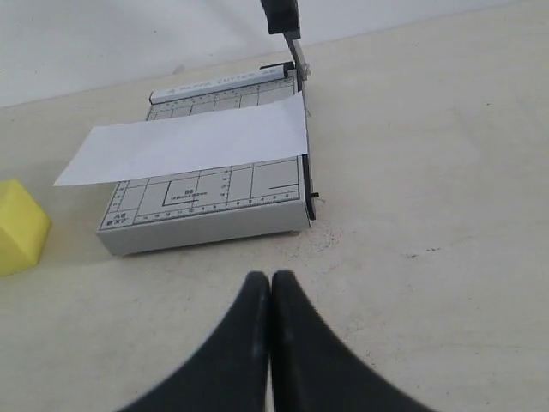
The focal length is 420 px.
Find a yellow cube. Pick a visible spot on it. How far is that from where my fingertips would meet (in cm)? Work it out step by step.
Where the fingertips would meet: at (271, 300), depth ~ 12.0 cm
Yellow cube: at (26, 223), depth ~ 40.1 cm
Ahead = object depth - fingertip depth = 40.1 - 12.0 = 28.1 cm
Right of the fingertips ~ -23.2 cm
Down from the fingertips ~ 0.2 cm
Distance = sqrt(ahead**2 + right**2 + down**2) = sqrt(28.1**2 + (-23.2)**2 + 0.2**2) = 36.4 cm
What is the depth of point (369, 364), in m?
0.26
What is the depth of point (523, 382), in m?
0.23
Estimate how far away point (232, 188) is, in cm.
35.4
